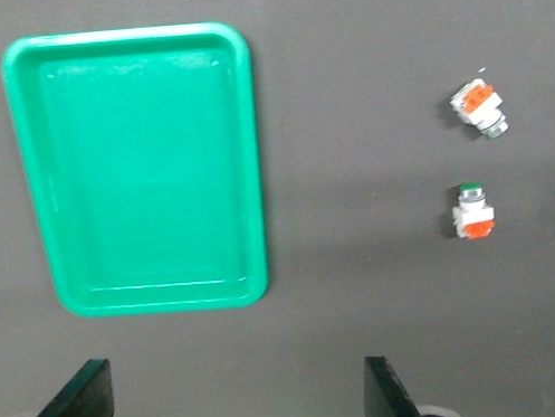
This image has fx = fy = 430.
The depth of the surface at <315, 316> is 23.0 inches.
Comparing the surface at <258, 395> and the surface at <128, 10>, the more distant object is the surface at <258, 395>.
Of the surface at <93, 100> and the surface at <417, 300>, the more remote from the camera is the surface at <417, 300>.
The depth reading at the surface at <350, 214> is 21.4 inches.
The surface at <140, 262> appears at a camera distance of 21.7 inches.
